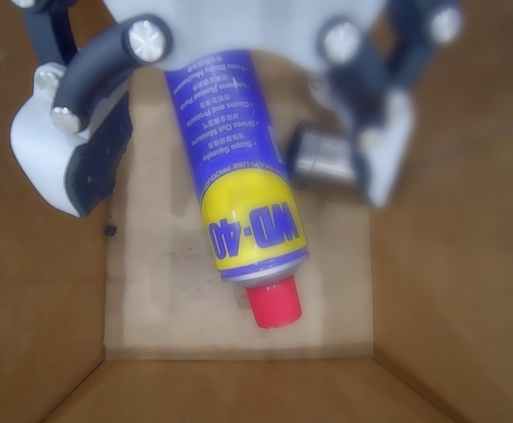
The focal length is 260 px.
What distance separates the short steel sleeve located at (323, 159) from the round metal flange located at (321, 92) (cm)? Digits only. 6.7
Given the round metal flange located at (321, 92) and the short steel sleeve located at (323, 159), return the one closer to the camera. short steel sleeve
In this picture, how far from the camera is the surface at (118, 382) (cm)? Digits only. 15.7
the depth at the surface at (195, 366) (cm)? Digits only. 18.6
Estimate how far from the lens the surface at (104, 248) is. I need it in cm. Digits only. 19.6
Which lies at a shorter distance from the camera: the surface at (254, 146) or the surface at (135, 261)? surface at (254, 146)
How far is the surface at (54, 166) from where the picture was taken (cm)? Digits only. 7.0
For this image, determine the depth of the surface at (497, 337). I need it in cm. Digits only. 11.7
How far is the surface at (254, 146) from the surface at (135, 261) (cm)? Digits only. 13.3
